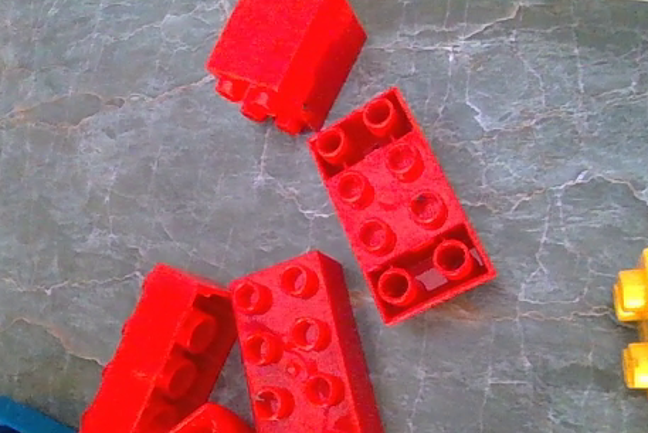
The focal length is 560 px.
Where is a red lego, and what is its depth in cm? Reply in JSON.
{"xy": [291, 40], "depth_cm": 16.7}
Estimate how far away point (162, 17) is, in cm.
24.2
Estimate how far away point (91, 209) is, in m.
0.236
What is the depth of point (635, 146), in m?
0.148
